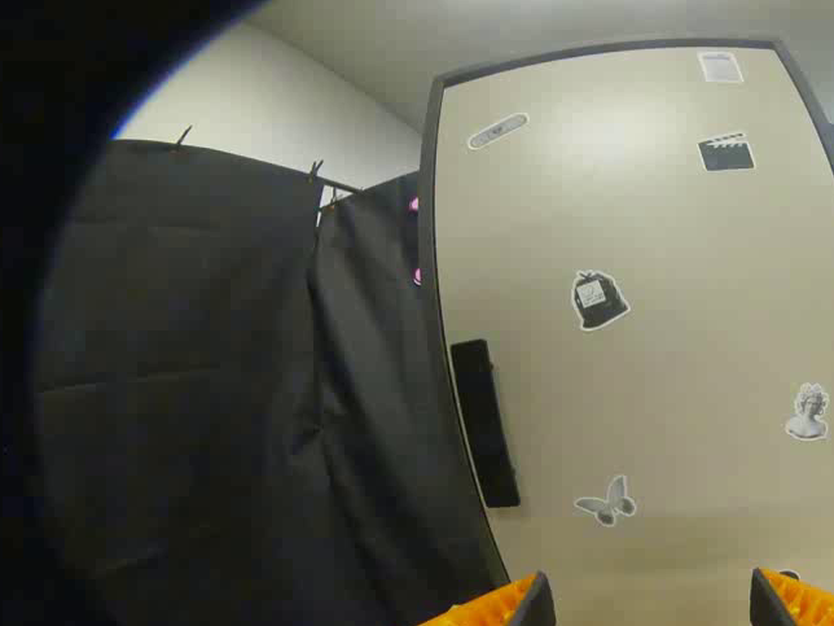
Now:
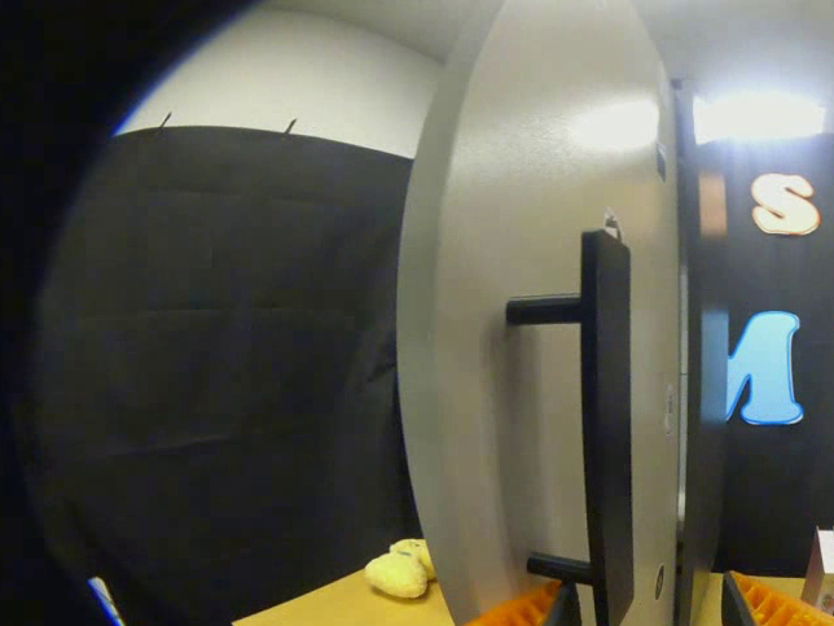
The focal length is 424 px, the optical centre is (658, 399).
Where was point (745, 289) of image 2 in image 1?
hidden
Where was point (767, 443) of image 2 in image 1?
hidden
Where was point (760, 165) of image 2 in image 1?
hidden
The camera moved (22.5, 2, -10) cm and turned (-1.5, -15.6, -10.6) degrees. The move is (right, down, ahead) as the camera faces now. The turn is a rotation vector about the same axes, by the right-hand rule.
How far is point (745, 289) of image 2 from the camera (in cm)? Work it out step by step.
In image 1: hidden, so can't triangulate
Estimated depth ≈ 104.8 cm
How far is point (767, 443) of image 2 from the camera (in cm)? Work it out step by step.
In image 1: hidden, so can't triangulate
Estimated depth ≈ 100.9 cm
